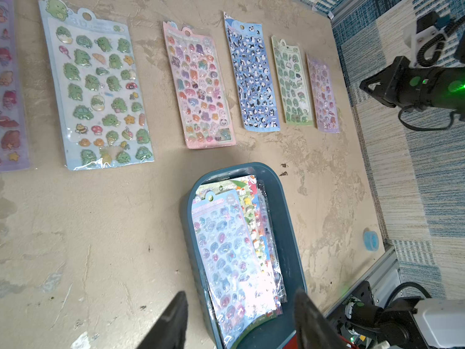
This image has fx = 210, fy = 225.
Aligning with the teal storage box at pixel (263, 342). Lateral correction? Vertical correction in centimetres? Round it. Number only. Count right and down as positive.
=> 3, 23
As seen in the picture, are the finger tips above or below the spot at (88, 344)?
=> above
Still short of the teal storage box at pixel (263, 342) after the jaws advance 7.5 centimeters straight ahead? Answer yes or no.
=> yes
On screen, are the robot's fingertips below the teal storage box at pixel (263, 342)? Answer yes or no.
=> no
